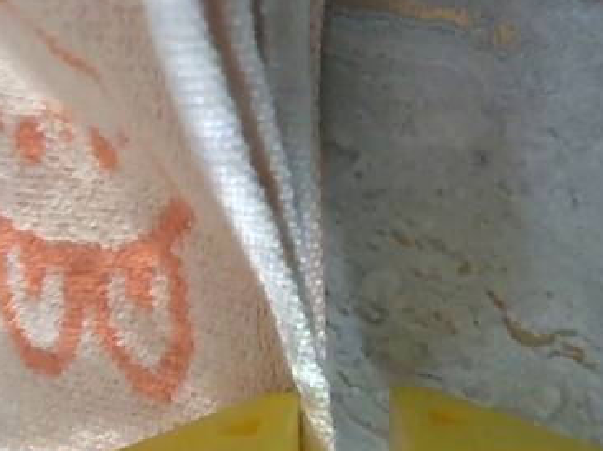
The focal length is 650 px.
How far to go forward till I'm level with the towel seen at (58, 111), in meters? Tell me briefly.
Around 0.025 m to go.
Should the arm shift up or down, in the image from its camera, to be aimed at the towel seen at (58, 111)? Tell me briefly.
Up, toward the towel seen at (58, 111).
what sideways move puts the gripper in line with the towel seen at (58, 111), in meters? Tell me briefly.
I'd say 0.044 m left.
